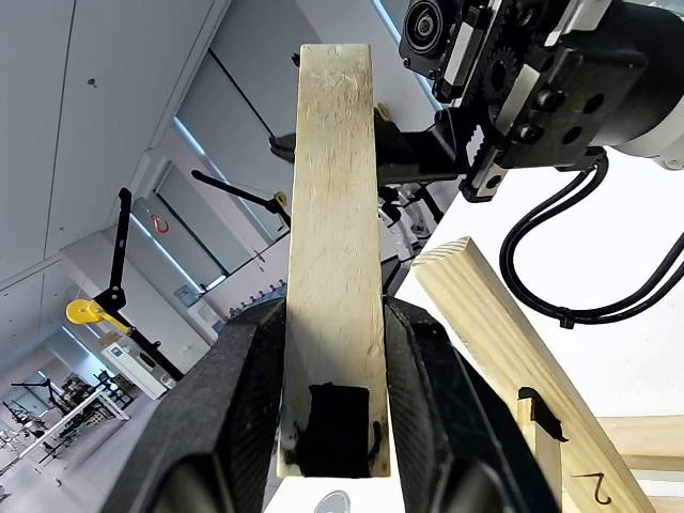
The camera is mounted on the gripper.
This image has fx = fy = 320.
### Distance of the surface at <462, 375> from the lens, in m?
0.062

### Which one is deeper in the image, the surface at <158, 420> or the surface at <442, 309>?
surface at <442, 309>

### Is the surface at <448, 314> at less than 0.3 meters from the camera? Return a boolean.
True

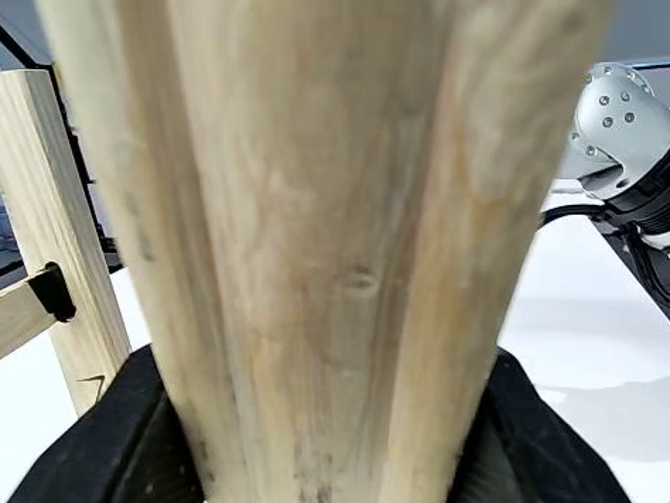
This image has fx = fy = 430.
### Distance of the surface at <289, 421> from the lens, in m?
0.058

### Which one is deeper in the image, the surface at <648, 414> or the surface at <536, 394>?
surface at <648, 414>

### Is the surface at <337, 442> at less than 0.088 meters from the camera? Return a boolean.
True

